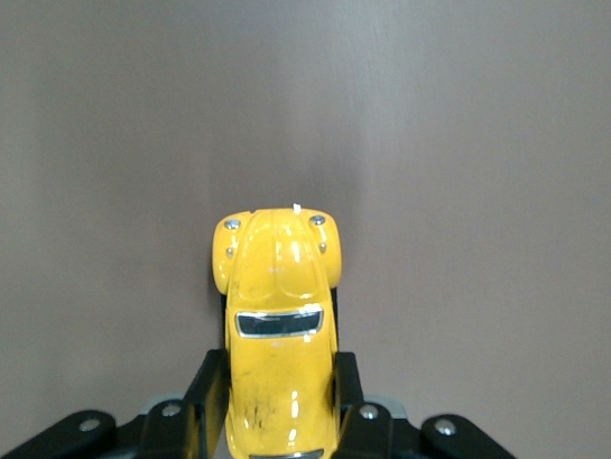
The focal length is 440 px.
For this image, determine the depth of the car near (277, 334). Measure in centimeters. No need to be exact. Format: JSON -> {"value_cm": 14}
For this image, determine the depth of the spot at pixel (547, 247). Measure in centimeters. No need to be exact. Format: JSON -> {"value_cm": 20}
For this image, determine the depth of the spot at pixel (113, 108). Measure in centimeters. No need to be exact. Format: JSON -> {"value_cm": 19}
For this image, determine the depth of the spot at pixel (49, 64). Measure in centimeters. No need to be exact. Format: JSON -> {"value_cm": 19}
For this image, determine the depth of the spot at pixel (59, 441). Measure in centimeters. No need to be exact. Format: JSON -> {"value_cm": 11}
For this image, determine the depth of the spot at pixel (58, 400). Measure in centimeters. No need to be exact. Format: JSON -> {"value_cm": 19}
